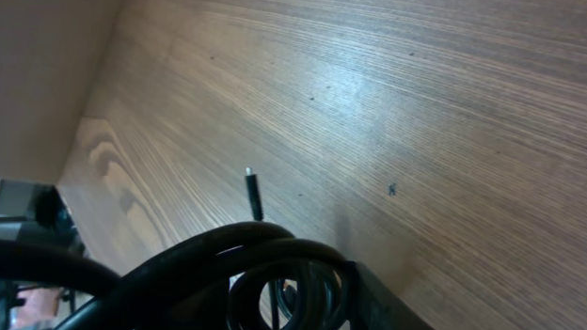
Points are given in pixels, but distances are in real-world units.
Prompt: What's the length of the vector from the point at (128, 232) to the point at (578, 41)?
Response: roughly 61.5 cm

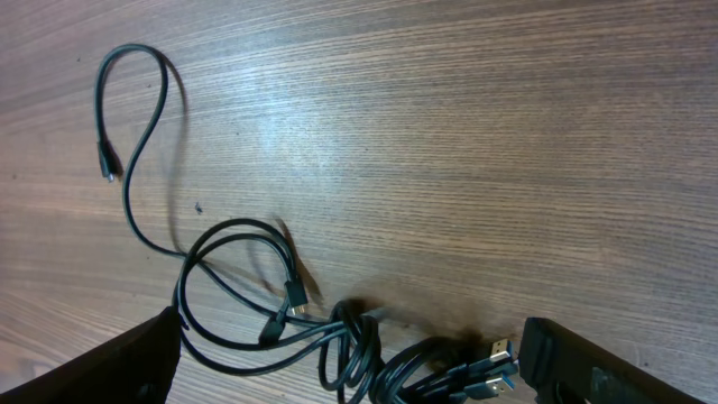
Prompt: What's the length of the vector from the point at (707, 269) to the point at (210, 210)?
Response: roughly 35.7 cm

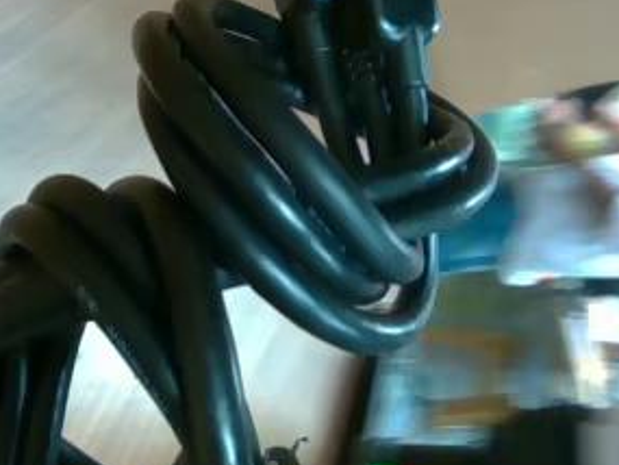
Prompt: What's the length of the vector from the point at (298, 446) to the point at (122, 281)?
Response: roughly 36.2 cm

